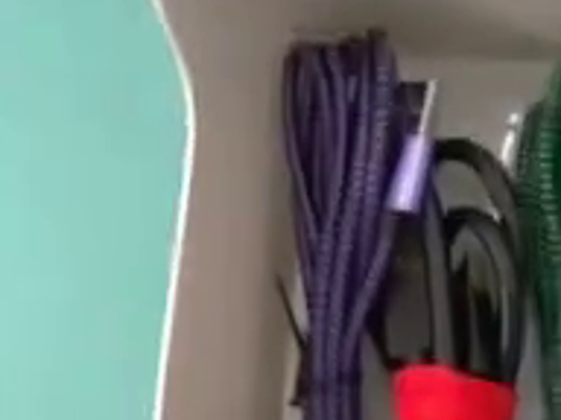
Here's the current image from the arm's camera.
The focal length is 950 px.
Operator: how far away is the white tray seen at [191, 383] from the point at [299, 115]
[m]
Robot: 0.073
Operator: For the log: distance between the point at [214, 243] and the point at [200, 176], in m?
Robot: 0.014
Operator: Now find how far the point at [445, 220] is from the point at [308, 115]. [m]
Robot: 0.044
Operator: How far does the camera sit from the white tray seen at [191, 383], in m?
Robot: 0.195
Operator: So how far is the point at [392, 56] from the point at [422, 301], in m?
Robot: 0.062
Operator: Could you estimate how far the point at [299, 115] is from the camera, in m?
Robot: 0.235
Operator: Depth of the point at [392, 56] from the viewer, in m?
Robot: 0.234
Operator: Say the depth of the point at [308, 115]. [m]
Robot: 0.235
